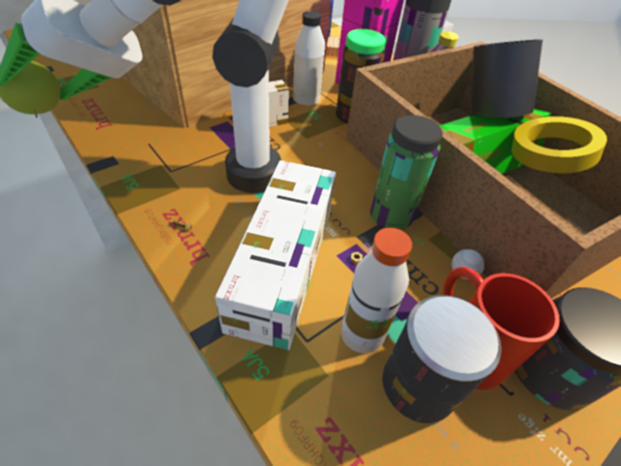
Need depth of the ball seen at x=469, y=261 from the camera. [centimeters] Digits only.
47
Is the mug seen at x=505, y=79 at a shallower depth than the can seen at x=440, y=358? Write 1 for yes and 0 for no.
0
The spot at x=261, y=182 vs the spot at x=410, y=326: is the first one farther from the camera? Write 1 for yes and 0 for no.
1
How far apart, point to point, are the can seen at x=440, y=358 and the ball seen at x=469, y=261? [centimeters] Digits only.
20
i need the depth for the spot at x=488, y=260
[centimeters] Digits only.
48
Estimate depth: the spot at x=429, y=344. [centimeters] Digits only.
31
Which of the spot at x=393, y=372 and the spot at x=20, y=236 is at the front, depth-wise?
spot at x=393, y=372
